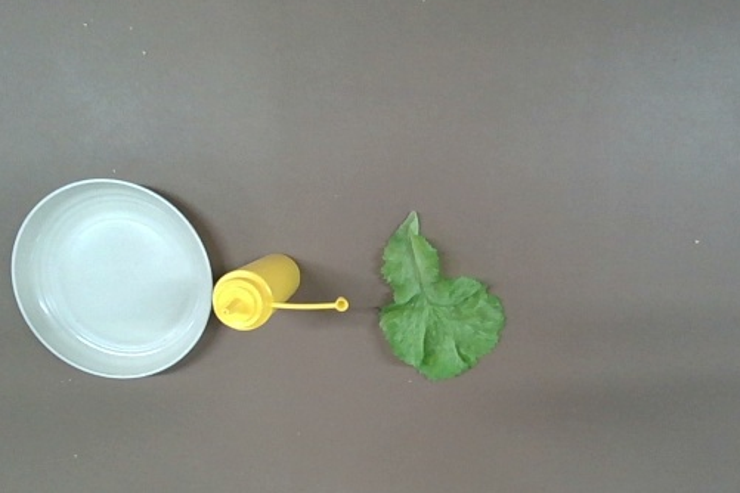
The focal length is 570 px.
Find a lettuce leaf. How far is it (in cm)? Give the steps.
Pixel: (440, 322)
Edges: (383, 260), (477, 358)
Apparent span = √((477 − 383)² + (358 − 260)²) = 136 px
Actual span ≈ 14.0 cm
Distance = focal length × actual span / apparent span = 570 × 14.0 / 136 = 58.7 cm
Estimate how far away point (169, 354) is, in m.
0.580
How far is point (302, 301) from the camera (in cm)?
58.7
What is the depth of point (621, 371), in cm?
59.9
